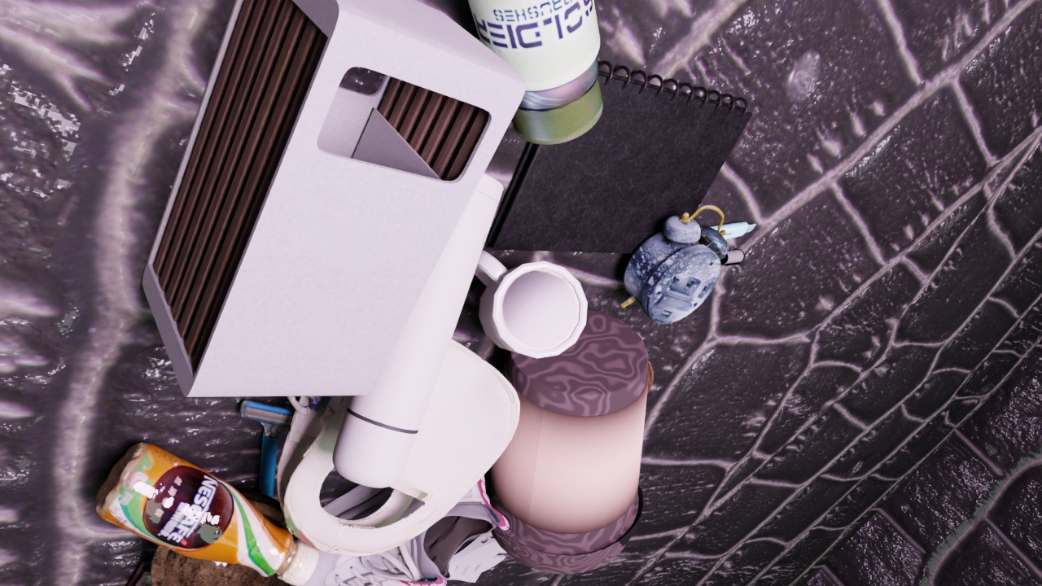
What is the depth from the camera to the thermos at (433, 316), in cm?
51.6
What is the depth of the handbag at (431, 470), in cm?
62.5
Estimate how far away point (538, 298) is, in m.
0.581
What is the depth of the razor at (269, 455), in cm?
63.1
